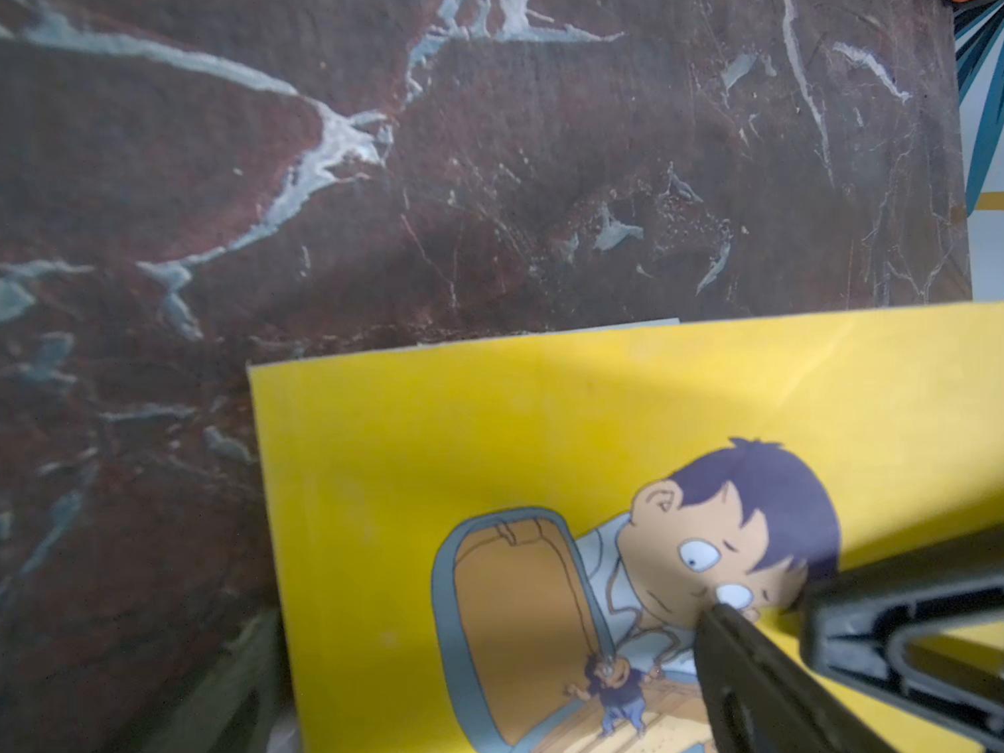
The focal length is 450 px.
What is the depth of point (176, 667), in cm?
8.9
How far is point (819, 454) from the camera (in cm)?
8.1
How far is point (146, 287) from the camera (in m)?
0.087
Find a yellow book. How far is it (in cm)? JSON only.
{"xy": [524, 495], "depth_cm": 8.8}
